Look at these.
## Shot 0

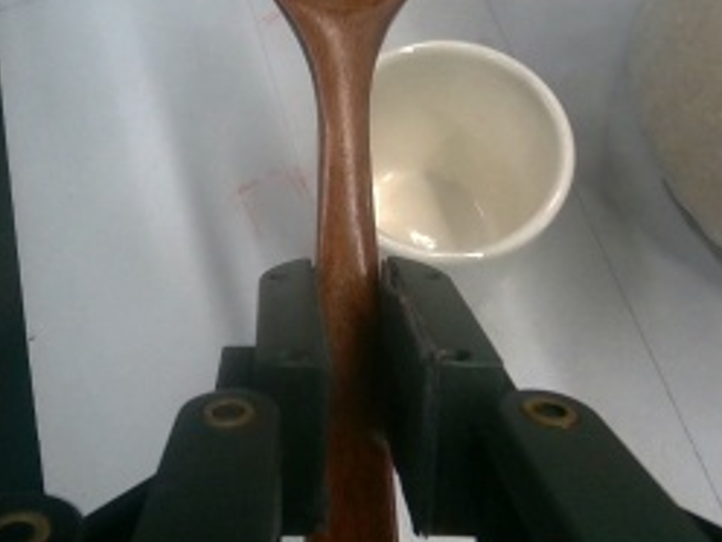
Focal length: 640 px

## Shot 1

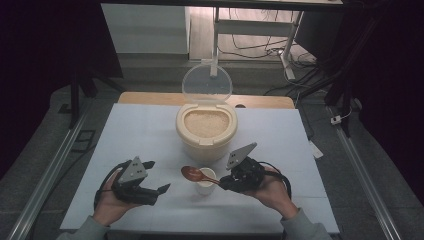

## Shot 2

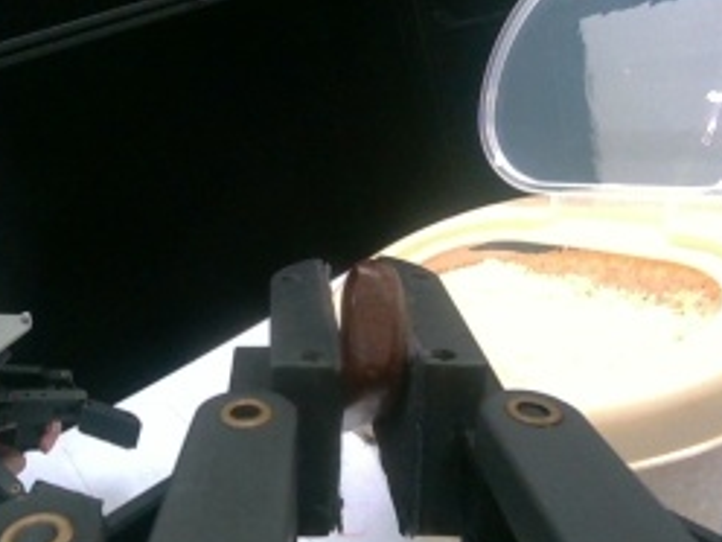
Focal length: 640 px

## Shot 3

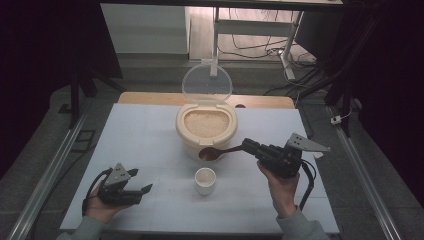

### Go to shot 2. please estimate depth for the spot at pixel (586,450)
approx. 67 mm

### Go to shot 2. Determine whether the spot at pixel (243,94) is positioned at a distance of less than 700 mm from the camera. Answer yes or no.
no

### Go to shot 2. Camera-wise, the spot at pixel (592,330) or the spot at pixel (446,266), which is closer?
the spot at pixel (592,330)

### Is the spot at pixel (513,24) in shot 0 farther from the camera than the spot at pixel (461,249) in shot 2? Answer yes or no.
no

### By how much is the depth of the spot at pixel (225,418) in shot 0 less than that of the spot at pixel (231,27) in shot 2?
1125 mm

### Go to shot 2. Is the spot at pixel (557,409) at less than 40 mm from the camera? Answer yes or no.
no

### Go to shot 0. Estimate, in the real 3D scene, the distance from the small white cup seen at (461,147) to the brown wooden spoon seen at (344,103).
approx. 108 mm

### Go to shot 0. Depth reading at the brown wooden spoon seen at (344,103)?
approx. 103 mm

